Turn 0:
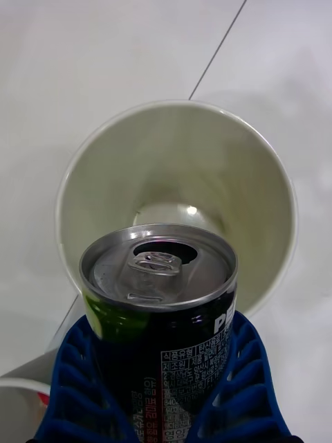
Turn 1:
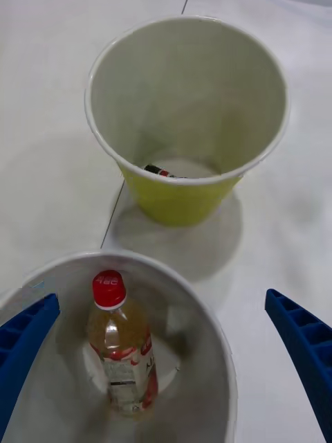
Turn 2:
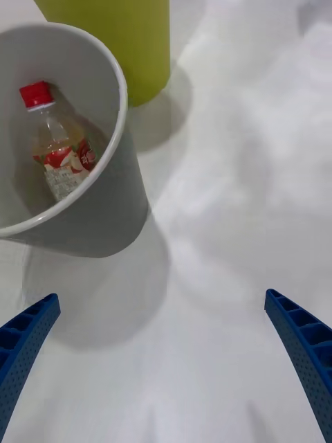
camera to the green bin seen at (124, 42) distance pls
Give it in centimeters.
35.6

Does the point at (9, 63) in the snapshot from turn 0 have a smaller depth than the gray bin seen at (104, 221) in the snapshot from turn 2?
no

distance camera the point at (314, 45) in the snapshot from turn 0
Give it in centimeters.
48.2

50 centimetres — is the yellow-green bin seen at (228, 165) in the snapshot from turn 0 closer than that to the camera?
yes

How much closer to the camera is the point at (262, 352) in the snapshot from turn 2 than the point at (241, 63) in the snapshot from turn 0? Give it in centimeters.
13.7

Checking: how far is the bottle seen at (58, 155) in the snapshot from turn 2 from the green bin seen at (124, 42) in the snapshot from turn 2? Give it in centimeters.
18.5

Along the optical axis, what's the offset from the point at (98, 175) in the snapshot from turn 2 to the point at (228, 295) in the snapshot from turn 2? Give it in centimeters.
17.8

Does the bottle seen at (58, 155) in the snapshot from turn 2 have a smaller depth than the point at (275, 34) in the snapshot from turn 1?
yes

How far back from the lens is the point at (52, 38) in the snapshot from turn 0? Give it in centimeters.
51.9

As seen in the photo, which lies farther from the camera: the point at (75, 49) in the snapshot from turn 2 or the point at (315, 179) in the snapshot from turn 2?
point at (315, 179) in the snapshot from turn 2

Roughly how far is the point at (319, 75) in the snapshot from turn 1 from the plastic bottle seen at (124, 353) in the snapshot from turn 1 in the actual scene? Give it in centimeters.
63.4

